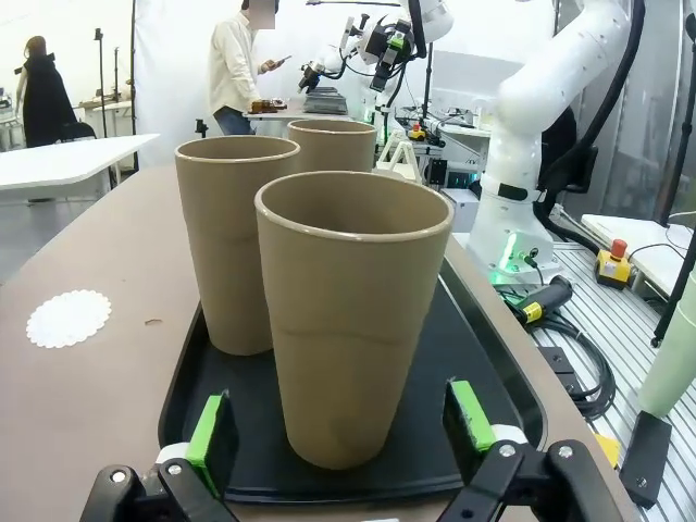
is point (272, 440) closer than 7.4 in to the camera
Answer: no
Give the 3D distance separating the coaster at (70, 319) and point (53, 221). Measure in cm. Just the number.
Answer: 326.5
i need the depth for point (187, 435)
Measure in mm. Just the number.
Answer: 227
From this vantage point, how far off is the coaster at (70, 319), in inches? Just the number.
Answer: 12.6
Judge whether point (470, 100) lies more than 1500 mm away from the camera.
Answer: yes
